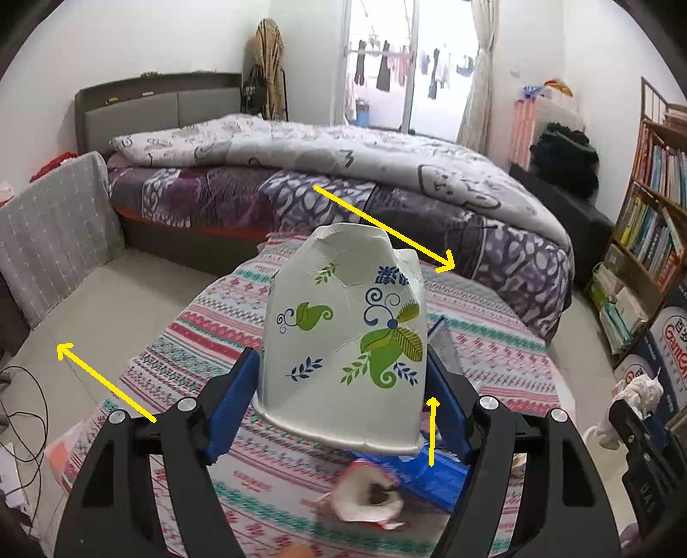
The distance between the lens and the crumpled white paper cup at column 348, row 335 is 98 millimeters.
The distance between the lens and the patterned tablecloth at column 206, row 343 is 325 millimeters.
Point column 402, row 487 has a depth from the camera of 158 millimeters.
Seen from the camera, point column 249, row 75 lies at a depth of 1776 millimeters.
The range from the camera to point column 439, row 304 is 414 millimeters.
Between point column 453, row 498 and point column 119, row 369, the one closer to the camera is point column 453, row 498.
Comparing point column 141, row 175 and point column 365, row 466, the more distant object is point column 141, row 175.
